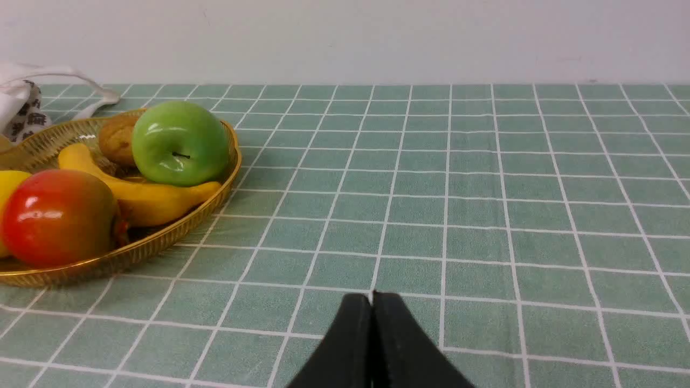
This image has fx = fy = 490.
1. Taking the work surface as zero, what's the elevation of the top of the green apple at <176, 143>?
7.6 centimetres
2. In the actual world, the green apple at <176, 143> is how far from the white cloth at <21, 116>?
22.6 centimetres
